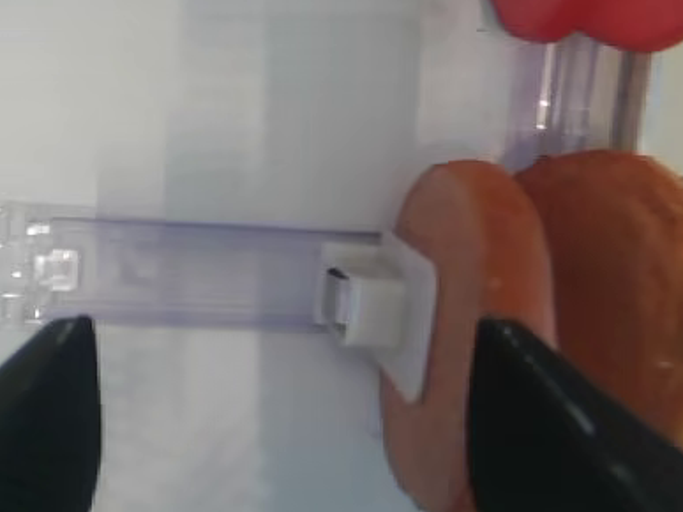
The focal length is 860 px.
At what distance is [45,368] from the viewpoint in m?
0.100

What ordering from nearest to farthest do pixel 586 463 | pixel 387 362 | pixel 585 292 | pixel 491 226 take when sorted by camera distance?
pixel 586 463 → pixel 491 226 → pixel 585 292 → pixel 387 362

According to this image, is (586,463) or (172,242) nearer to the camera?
(586,463)

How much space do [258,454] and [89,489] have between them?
0.183m

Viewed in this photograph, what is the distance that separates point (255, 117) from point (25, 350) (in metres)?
0.173

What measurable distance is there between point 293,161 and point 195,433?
0.094m

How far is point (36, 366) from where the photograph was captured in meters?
0.100

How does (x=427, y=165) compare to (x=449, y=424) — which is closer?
(x=449, y=424)

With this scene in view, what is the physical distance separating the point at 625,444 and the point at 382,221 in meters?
0.198

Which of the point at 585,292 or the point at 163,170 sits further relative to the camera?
the point at 163,170

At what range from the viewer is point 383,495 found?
12.09 inches

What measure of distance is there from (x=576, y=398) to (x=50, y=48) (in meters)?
0.206

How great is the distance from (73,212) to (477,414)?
17.7 cm

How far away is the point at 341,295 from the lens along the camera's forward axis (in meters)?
0.252

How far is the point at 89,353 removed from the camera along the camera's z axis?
0.113m

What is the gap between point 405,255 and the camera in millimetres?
253

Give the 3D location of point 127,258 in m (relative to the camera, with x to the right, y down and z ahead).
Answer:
(-0.067, 0.001, 0.270)

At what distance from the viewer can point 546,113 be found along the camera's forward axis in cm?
28.8

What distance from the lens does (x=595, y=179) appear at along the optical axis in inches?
9.12

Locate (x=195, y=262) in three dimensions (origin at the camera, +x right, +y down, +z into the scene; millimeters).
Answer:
(-46, 2, 274)

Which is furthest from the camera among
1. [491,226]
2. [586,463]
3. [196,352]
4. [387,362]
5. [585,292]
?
[196,352]

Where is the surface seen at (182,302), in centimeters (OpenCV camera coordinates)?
(-5.1, 1.5, 27.6)

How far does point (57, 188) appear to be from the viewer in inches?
10.27
